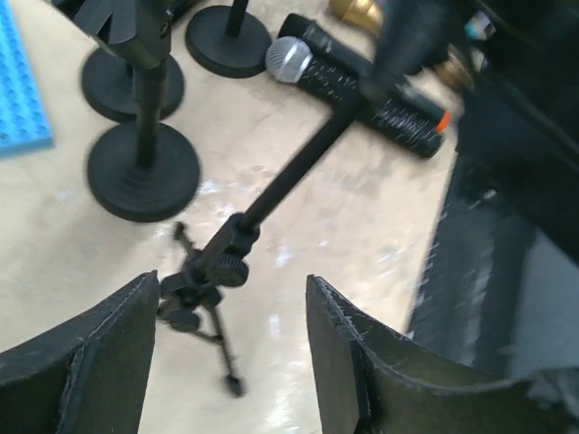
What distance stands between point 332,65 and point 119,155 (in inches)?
10.76

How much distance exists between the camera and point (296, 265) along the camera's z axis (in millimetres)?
417

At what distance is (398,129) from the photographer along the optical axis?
514 millimetres

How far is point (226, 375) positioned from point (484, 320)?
0.276 m

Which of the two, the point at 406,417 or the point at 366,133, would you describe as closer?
the point at 406,417

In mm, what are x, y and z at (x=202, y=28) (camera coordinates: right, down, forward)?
(-105, -225, 493)

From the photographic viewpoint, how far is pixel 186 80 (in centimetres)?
47.3

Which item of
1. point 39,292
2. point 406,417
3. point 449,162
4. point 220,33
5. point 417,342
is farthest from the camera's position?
point 449,162

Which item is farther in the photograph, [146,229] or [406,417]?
[146,229]

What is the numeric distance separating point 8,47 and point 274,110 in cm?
28.5

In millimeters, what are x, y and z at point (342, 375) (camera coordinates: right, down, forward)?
(11, 34, 92)

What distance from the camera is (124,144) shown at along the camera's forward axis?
1.279 feet

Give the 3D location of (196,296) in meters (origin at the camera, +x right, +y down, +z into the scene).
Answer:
(-0.059, 0.050, 0.259)

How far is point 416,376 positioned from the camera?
0.067 metres

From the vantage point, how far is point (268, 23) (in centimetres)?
56.1

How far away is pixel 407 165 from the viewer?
0.526 metres

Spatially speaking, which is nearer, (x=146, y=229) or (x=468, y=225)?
(x=146, y=229)

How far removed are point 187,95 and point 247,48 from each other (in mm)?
99

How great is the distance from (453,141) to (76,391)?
1.885 ft

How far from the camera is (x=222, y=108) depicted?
47.3 cm

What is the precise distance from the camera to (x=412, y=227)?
486 mm

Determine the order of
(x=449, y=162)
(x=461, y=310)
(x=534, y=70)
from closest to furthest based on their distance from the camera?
1. (x=534, y=70)
2. (x=461, y=310)
3. (x=449, y=162)

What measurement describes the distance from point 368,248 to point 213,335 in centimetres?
19.1
